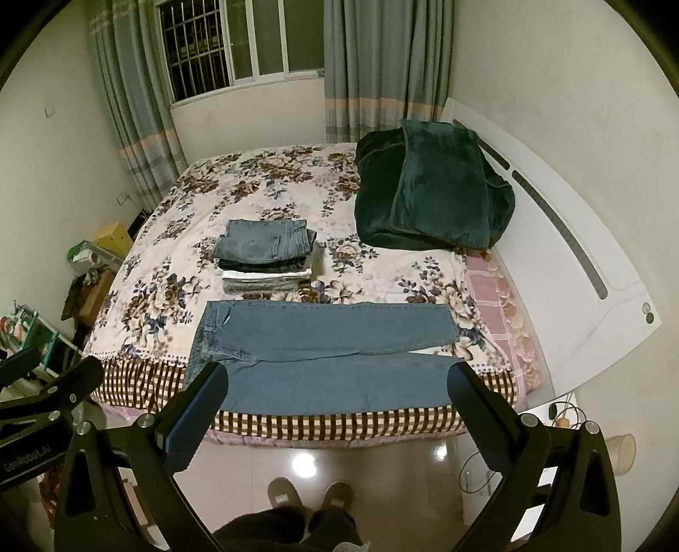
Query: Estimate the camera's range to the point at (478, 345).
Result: 78.5 centimetres
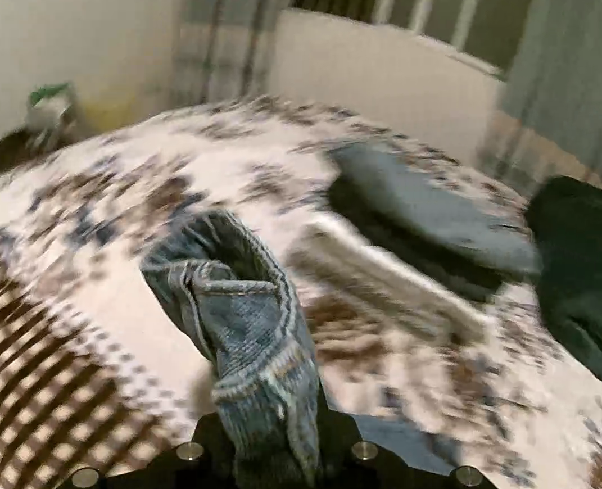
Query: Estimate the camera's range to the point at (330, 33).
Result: 174.5 centimetres
